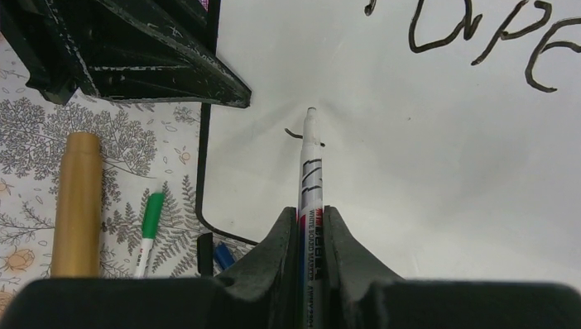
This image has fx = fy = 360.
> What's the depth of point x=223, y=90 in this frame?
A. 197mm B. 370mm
A
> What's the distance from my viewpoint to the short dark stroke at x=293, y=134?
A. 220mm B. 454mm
A
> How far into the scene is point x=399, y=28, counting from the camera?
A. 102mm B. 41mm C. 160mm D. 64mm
C
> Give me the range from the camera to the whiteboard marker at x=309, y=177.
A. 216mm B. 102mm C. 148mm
C
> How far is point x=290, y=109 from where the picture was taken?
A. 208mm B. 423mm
A
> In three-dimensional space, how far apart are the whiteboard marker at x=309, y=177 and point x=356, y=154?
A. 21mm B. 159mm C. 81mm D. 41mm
C
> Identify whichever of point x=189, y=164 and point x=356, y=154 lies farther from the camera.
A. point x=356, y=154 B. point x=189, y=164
B
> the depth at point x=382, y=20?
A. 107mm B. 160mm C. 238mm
B
